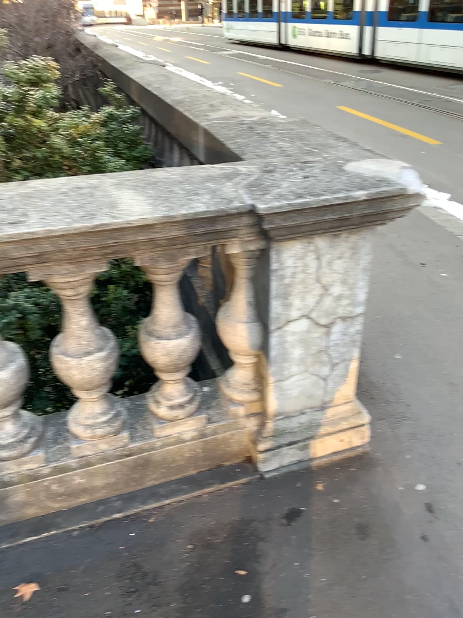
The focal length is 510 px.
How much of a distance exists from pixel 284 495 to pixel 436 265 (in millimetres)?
2130

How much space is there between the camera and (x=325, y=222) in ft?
4.66

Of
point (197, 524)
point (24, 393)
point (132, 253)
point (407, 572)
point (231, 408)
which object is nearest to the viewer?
point (132, 253)

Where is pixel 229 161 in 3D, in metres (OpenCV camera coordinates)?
(0.00, -0.45, 1.62)

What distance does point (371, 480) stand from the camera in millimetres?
1846

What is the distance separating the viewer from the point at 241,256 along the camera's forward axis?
1.60m

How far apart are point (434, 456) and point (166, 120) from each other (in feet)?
6.94

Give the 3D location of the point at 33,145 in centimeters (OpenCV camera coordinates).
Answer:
(-104, -84, 271)

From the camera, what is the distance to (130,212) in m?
1.23

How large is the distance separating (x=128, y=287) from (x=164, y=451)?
3.59 feet

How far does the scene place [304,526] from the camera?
169 cm

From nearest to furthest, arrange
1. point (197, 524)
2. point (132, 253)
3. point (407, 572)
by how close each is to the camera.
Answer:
point (132, 253) < point (407, 572) < point (197, 524)

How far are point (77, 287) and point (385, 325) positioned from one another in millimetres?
1809

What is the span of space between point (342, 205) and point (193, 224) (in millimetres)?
399

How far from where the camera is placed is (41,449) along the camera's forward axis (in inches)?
65.5

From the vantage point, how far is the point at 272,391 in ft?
5.80

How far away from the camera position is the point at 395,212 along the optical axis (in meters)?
1.42

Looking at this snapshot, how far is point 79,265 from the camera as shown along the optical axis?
135 centimetres

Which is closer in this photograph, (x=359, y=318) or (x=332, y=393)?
(x=359, y=318)

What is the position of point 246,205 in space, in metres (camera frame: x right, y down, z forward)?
(0.04, -0.25, 1.29)

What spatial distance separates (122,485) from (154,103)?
2096 millimetres

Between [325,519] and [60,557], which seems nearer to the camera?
[60,557]
